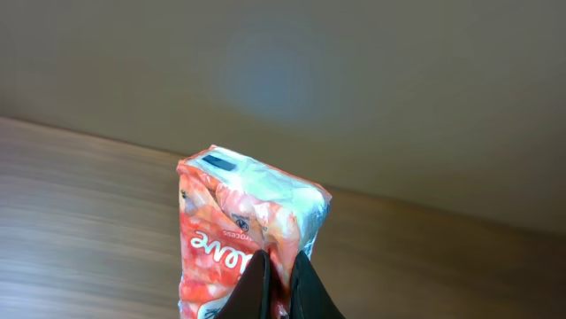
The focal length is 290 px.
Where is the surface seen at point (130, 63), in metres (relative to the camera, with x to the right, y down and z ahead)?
(-0.184, -0.117, 0.349)

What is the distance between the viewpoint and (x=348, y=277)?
16.70 inches

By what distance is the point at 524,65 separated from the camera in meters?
0.289

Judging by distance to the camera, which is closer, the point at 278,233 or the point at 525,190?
the point at 278,233

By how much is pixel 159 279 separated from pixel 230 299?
365 millimetres

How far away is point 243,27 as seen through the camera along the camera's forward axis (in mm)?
294

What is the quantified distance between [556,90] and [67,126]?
66.7 centimetres

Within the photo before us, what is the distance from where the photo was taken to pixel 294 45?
303mm

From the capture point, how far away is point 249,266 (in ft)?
0.258

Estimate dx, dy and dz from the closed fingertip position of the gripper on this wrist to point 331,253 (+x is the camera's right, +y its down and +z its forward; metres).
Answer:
(0.079, 0.111, 0.346)

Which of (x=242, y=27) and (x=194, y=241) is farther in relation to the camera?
(x=242, y=27)

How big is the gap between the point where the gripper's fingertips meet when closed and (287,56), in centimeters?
26.5

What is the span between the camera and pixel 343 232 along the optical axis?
46.7 centimetres

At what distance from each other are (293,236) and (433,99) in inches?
12.87

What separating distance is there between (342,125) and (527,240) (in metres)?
0.451

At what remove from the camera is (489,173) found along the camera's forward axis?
42.8 cm

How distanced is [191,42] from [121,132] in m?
0.231

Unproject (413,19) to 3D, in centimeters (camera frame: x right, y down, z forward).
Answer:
(12.5, -13.1, 26.7)

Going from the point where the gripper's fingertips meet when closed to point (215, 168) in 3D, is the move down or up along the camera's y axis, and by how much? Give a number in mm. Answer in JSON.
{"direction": "up", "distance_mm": 32}

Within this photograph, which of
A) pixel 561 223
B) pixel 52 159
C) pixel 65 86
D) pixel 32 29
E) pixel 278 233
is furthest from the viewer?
pixel 561 223

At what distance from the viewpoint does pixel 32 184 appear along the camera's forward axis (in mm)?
409

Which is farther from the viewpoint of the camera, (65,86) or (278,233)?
(65,86)

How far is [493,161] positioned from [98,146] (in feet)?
1.984

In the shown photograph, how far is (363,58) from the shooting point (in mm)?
304

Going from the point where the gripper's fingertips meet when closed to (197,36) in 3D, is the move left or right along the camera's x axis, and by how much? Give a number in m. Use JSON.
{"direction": "left", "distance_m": 0.089}

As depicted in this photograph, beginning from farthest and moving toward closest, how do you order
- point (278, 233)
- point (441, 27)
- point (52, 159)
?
1. point (52, 159)
2. point (441, 27)
3. point (278, 233)

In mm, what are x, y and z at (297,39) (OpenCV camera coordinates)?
(18, -124, 297)
